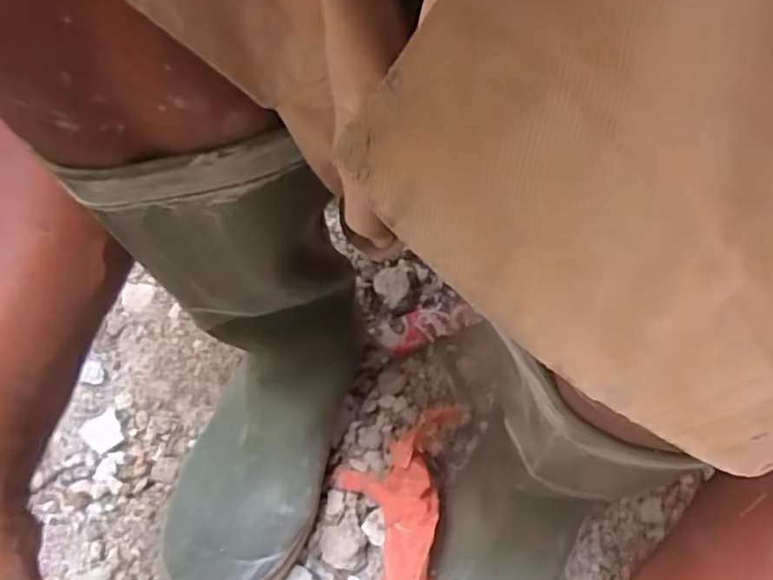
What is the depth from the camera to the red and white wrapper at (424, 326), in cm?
57.3
